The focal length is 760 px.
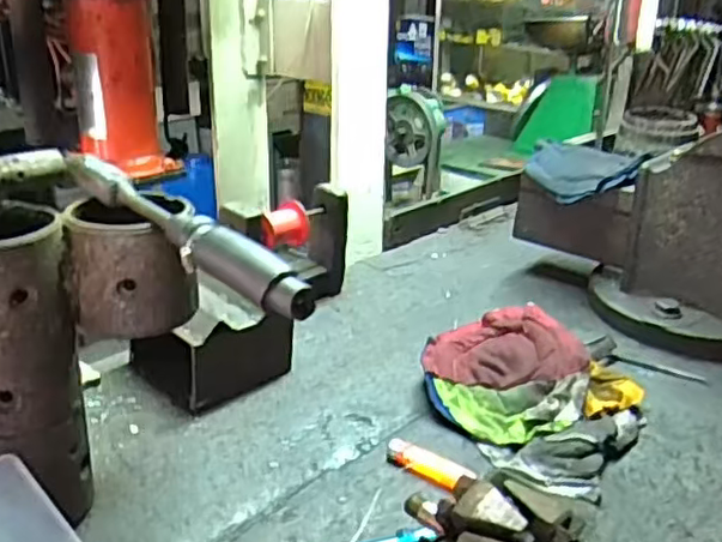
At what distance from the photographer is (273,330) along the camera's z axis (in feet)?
2.511

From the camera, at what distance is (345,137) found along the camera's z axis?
3.838ft

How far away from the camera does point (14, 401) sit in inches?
20.10

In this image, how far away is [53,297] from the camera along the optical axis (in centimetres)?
50.7

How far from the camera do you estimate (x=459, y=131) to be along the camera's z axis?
2.197 metres

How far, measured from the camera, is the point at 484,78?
2146mm

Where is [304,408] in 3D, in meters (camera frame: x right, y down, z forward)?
(-0.054, 0.132, 0.733)

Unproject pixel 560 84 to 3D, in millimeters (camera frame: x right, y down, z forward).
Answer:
(451, -420, 1705)

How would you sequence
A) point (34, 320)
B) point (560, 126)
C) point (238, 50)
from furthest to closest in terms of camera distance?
point (560, 126)
point (238, 50)
point (34, 320)

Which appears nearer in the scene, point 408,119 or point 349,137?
point 349,137

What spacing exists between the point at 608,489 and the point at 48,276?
47.7cm

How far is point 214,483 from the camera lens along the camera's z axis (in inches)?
24.48

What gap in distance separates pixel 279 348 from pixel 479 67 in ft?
5.154

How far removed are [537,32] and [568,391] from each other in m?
1.216

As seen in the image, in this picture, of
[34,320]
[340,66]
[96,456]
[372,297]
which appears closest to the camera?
[34,320]

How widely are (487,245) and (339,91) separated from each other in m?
0.323

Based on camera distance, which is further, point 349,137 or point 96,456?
point 349,137

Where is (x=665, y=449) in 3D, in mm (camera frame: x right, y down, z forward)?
(278, 163, 691)

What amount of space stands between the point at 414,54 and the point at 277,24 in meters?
0.997

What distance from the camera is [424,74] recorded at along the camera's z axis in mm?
2231

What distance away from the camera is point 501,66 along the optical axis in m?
2.109

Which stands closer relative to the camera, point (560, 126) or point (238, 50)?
point (238, 50)

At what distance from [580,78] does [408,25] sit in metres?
0.728
